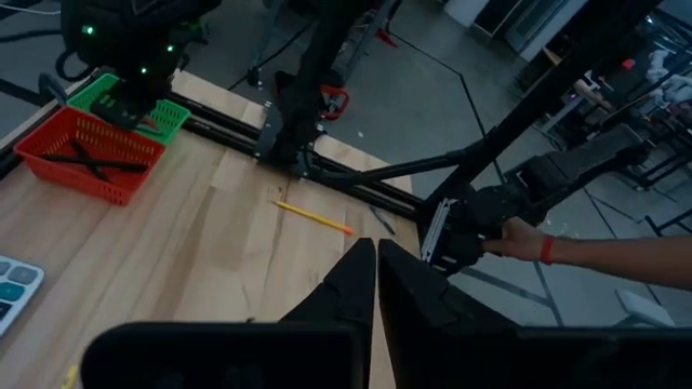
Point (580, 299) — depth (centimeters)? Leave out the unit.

272.9

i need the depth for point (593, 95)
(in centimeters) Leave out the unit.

460.2

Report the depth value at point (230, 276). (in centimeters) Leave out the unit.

54.9

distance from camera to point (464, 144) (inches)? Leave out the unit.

138.0

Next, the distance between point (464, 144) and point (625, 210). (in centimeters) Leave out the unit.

266.7

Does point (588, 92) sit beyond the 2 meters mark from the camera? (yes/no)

yes

